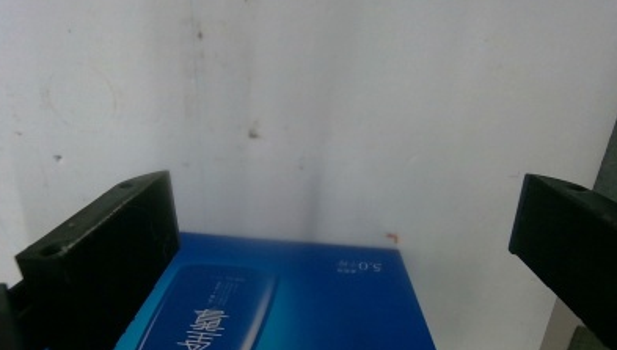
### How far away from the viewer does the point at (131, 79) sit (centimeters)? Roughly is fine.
It's about 24 centimeters away.

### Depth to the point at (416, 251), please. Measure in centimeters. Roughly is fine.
I'd estimate 28 centimeters.

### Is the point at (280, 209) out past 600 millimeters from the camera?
No

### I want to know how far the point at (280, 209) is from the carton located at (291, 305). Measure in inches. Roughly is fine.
Just about 3 inches.

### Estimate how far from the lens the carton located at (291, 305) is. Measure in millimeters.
I'd say 204 millimeters.

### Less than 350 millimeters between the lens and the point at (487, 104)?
Yes

